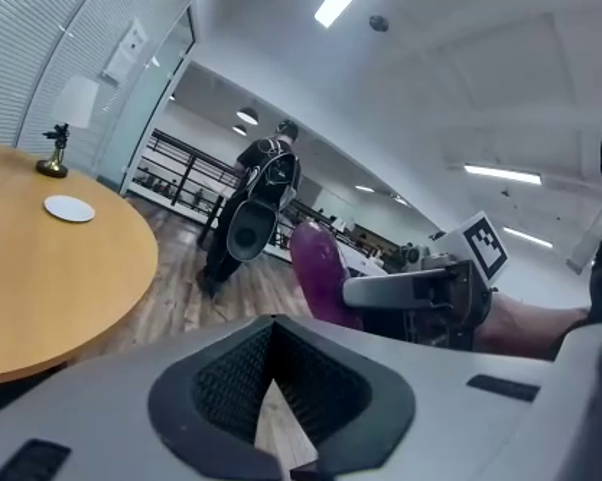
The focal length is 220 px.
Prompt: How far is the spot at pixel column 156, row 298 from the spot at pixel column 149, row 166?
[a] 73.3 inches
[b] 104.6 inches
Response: b

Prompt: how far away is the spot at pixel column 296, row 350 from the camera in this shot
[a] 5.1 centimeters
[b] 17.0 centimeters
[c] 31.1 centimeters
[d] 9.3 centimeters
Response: d

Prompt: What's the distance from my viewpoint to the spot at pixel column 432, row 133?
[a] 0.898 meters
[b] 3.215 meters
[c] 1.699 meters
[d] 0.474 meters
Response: b

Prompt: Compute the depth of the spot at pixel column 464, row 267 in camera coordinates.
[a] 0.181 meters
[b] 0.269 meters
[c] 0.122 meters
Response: a

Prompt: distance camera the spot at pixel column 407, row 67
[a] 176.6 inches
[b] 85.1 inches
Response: b

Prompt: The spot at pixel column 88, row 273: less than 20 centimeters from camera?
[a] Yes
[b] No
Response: b

